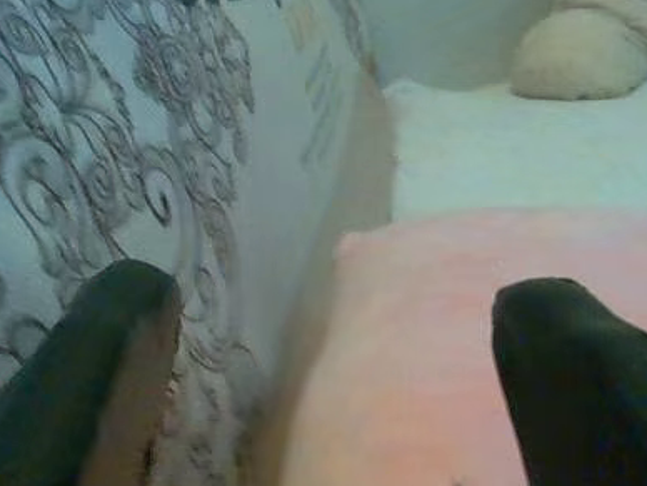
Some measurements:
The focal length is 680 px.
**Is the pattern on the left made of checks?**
No, it's made of swirls.

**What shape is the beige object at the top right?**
It is rounded, like a soft lump.

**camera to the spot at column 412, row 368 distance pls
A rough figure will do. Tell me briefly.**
227 millimeters, roughly.

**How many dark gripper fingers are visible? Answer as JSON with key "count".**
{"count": 2}

